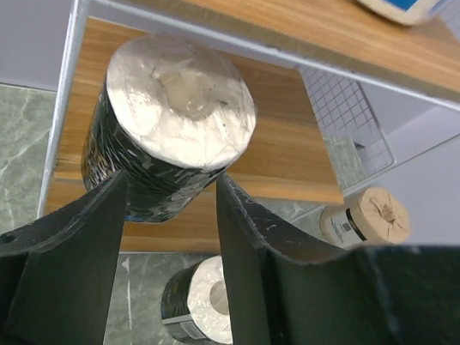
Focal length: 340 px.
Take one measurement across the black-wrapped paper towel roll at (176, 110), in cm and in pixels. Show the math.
Actual size ~ 12.5 cm
Opposite edges: (143, 221), (197, 45)
Size in the image = sqrt((197 - 143)**2 + (221 - 45)**2) = 184 px
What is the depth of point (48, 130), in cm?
53.9
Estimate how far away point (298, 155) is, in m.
0.364
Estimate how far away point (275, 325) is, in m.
0.062
